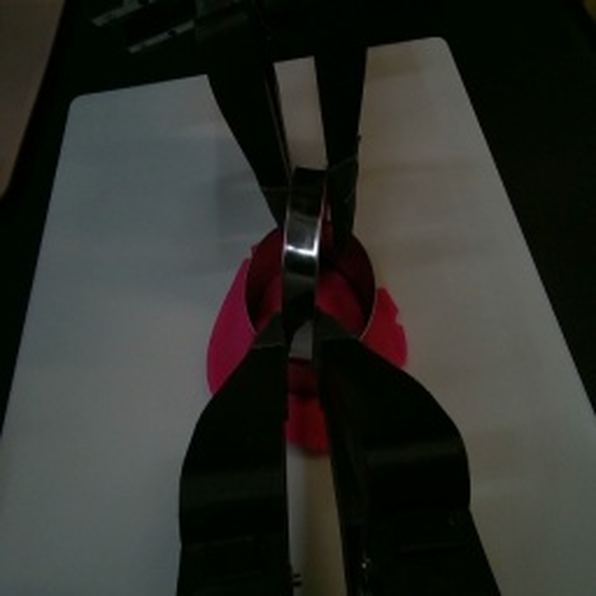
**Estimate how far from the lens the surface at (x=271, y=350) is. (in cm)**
About 11.3 cm.

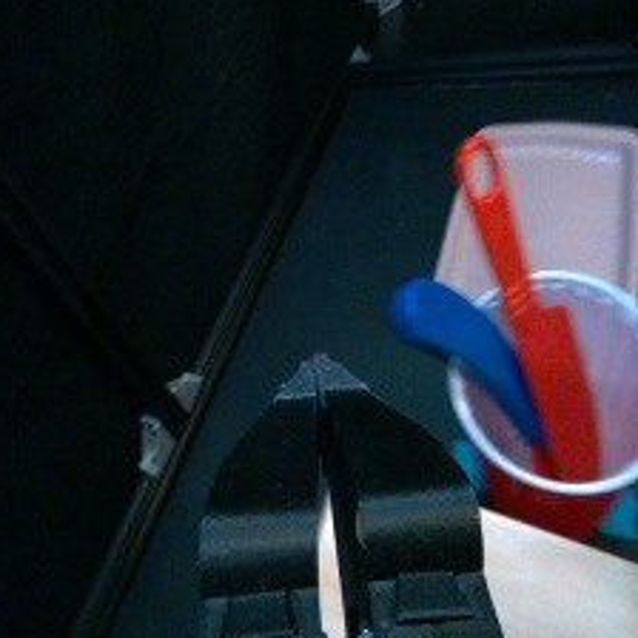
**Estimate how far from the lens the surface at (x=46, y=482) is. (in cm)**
About 33.2 cm.

